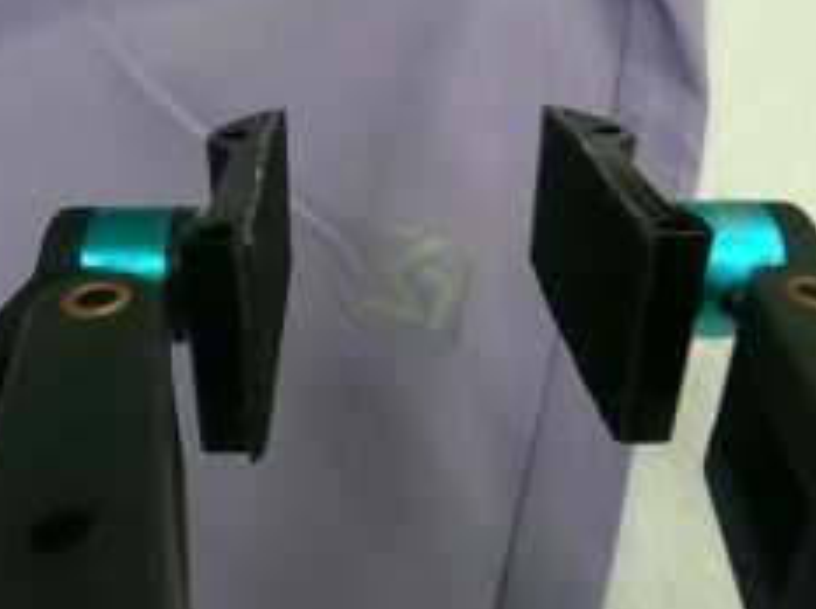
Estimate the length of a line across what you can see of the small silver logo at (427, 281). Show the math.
Actual size ≈ 1.7 cm
Edge pixels: (383, 268), (467, 294)
Size in pixels = √((467 - 383)² + (294 - 268)²) = 88 px
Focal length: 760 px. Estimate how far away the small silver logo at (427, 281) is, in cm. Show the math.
Distance from the camera = focal length · actual size / size in pixels = 760 · 1.7 / 88 = 14.7 cm
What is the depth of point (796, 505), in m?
0.067
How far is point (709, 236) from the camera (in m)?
0.079
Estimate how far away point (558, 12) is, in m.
0.189
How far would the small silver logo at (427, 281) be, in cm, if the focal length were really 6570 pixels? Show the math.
Distance from the camera = focal length · actual size / size in pixels = 6570 · 1.7 / 88 = 126.9 cm
